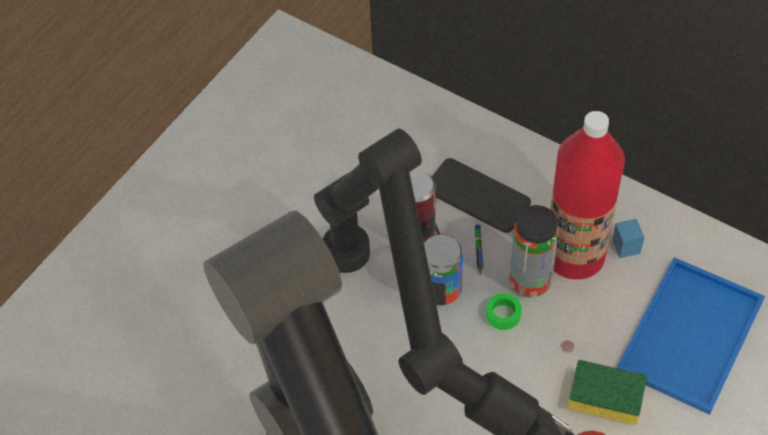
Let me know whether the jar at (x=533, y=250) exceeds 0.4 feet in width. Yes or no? no
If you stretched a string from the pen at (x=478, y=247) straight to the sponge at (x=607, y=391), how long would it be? about 1 foot
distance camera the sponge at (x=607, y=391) about 6 feet
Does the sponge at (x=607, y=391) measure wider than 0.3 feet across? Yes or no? no
